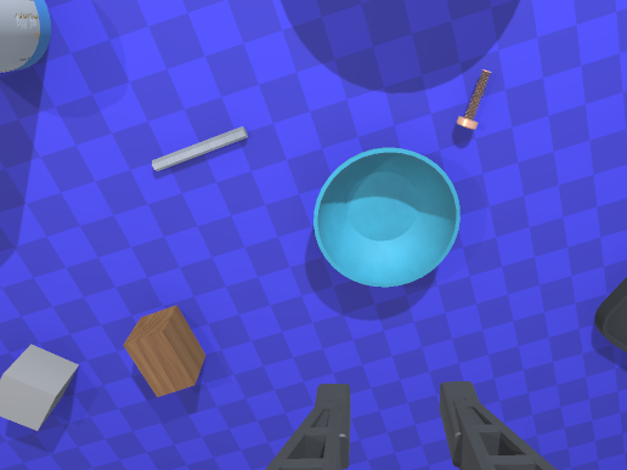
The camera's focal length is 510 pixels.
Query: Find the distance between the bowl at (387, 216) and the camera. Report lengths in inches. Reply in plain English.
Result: From where the picture was taken, the bowl at (387, 216) is about 16.0in away.
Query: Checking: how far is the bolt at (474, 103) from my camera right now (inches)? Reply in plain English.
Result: Measured from the camera, the bolt at (474, 103) is 14.4in away.
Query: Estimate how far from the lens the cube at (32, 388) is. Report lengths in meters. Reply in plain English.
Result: The cube at (32, 388) is at a depth of 0.426m.
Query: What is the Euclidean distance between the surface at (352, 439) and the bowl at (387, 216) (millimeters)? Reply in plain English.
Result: As the crow flies, the surface at (352, 439) to the bowl at (387, 216) is 235mm.
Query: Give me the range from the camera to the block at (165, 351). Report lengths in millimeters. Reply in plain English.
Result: The distance between the lens and the block at (165, 351) is 411mm.
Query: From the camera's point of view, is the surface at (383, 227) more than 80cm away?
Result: No.
